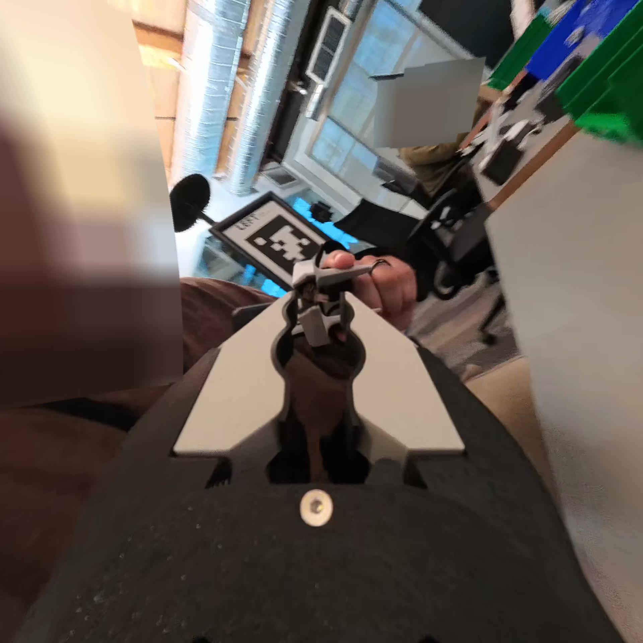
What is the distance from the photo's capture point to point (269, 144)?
4272 mm

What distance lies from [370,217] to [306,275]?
4.642ft

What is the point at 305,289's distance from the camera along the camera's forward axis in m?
0.165

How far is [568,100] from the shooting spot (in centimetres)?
39.0

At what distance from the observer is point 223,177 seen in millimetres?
3897

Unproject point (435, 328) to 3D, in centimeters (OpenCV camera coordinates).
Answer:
(94.1, 5.6, 222.0)

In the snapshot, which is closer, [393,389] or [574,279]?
[393,389]

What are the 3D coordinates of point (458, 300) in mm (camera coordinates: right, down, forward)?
(1111, -170, 2192)

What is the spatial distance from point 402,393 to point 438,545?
36 mm

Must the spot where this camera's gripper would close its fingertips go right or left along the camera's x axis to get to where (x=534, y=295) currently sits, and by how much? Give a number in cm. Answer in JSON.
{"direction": "right", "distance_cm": 24.1}

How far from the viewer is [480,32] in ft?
8.323

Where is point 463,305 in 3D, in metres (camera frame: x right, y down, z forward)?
(1.077, -0.123, 2.040)

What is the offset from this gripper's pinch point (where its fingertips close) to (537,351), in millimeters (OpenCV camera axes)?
(199, 43, 96)

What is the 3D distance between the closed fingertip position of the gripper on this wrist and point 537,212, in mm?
474

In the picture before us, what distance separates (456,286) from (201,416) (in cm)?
138.6

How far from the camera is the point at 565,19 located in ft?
3.302

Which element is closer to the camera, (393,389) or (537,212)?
(393,389)

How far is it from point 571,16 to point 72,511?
6.119ft

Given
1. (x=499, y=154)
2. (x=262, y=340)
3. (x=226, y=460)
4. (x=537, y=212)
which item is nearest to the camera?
(x=226, y=460)

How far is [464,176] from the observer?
1.622 meters

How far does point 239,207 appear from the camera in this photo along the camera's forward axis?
11.972 ft

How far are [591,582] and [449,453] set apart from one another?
15.1 cm

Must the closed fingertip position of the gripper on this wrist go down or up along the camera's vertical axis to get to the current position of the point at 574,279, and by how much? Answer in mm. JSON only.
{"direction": "up", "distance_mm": 26}

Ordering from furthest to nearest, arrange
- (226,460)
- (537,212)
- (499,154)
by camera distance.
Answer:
(499,154) > (537,212) > (226,460)

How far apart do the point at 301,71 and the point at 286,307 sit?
5.533 meters

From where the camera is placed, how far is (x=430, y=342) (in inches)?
83.58

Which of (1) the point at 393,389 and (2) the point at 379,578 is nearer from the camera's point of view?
(2) the point at 379,578
